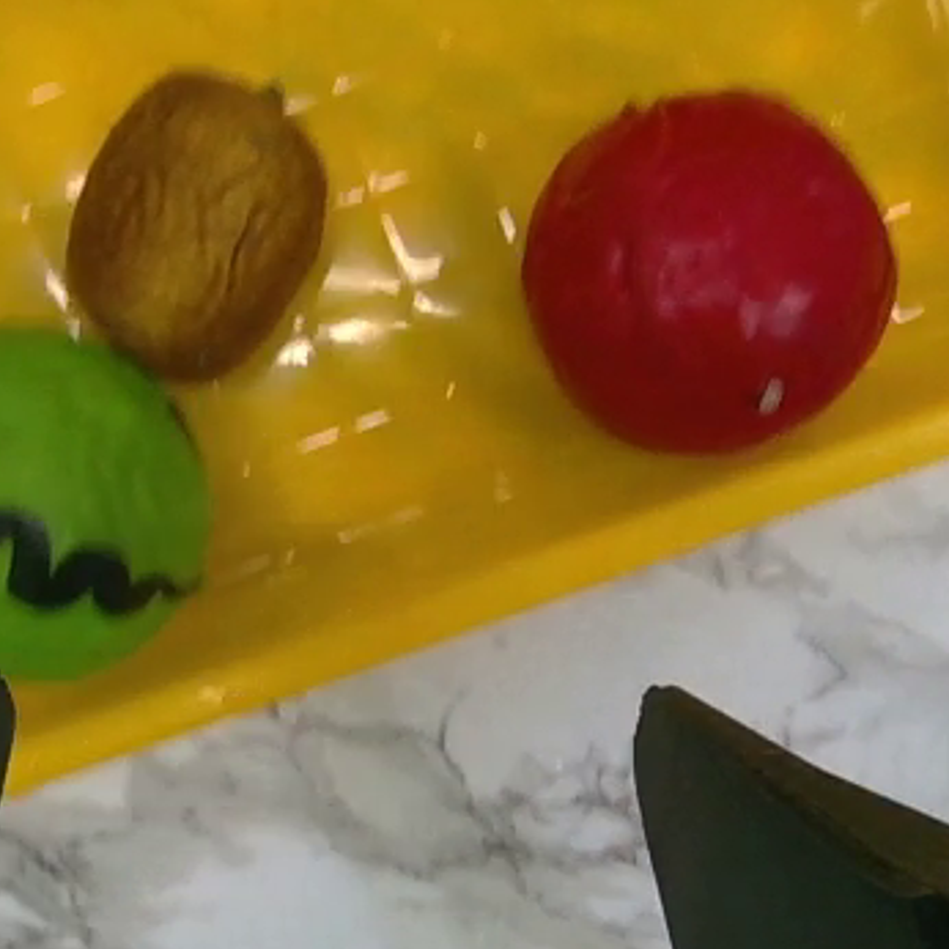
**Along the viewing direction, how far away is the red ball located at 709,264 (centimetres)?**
19.9cm

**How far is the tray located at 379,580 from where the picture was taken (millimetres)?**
245mm

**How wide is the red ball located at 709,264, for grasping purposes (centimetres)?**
6.8cm

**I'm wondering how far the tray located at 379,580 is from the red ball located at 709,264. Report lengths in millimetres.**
96mm

